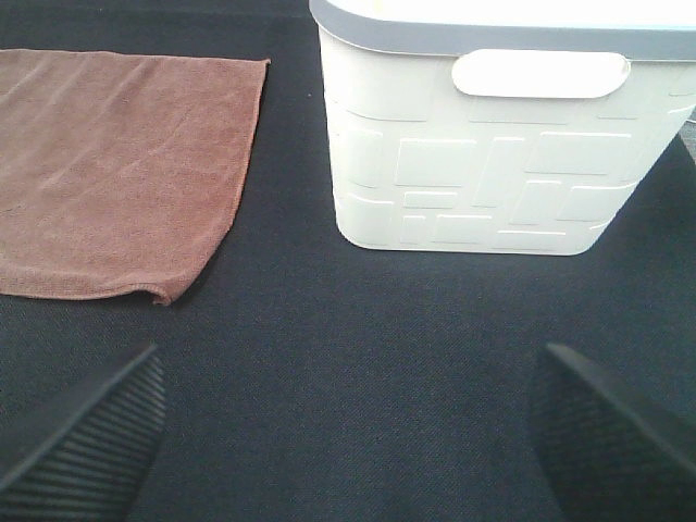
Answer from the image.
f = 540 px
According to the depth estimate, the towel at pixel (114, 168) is 0.466m from the camera.
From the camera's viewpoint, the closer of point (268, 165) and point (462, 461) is point (462, 461).
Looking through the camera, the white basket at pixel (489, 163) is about 0.338m away.
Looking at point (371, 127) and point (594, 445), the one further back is point (371, 127).
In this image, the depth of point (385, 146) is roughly 0.330m.
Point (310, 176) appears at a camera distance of 0.464m.
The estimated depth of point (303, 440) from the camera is 0.328m.
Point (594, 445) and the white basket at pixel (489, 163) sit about 0.265m from each other.
